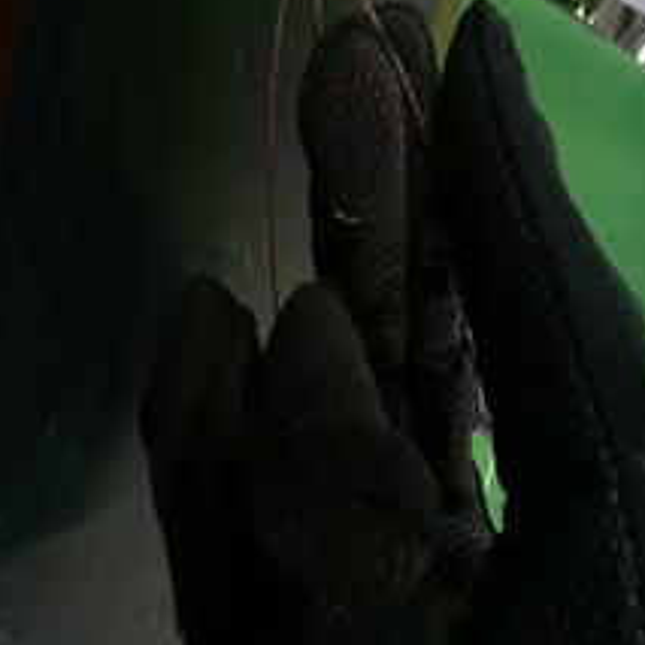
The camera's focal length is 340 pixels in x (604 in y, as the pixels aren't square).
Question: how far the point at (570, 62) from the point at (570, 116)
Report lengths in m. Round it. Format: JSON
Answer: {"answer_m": 0.10}

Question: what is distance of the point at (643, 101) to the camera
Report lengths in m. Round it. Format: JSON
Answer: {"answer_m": 1.03}

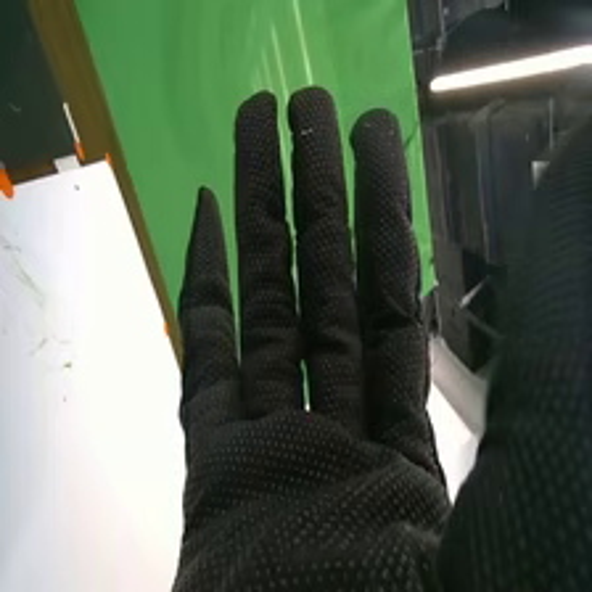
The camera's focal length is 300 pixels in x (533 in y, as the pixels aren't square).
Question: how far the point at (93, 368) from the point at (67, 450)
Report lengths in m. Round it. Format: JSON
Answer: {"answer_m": 0.06}

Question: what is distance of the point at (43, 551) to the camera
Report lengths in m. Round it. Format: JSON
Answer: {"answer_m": 0.19}

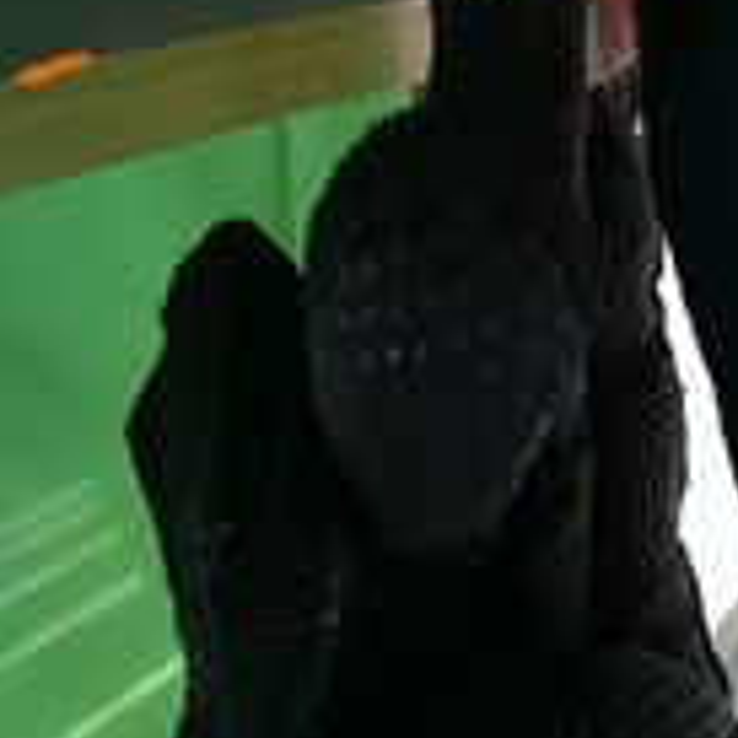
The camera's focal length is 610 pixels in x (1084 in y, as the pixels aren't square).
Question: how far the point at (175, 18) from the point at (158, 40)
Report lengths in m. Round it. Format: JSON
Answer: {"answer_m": 0.01}

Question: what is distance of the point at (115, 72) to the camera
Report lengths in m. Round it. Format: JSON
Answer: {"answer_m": 0.23}

